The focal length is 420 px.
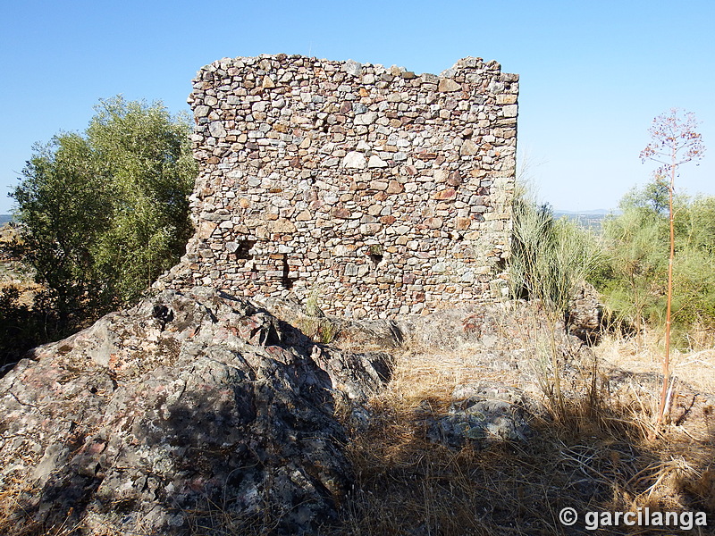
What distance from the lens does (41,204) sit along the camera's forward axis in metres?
5.80

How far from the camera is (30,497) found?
240 centimetres

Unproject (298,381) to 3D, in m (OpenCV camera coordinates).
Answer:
(-0.51, 0.98, 3.62)

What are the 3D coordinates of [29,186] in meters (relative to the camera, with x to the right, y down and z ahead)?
(-4.51, -1.13, 5.78)

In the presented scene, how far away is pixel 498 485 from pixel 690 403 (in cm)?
224

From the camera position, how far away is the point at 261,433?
2.88 meters

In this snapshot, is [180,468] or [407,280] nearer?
[180,468]

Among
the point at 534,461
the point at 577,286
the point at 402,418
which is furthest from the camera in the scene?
the point at 577,286

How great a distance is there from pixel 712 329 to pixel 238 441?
741cm

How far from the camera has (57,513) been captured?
7.72 ft

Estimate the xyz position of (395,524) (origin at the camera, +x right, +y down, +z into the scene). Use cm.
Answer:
(24, 159, 260)

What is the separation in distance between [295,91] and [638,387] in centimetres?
613

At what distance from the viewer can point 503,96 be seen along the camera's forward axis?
6793 millimetres

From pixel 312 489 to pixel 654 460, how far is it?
2527 millimetres

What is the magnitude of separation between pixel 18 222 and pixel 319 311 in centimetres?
506

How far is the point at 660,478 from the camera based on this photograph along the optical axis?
9.38 feet

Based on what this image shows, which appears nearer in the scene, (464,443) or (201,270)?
(464,443)

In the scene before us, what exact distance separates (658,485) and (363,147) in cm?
565

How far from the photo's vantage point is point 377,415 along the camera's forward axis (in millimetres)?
3809

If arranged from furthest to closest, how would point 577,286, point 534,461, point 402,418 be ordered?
point 577,286 > point 402,418 > point 534,461

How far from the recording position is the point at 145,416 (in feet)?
9.00

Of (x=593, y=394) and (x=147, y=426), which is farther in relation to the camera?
(x=593, y=394)

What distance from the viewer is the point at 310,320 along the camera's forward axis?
6.28 metres
